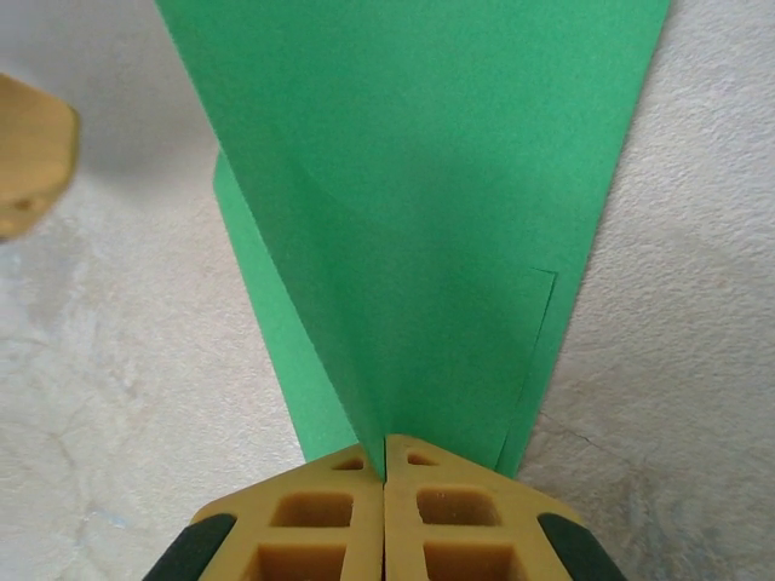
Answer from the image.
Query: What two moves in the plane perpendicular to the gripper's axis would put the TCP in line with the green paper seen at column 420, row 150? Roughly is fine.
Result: right 1 cm; up 5 cm
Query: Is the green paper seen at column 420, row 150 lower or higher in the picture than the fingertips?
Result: higher
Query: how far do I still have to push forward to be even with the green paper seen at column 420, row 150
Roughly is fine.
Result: approximately 3 cm
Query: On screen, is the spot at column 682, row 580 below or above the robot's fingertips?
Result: below
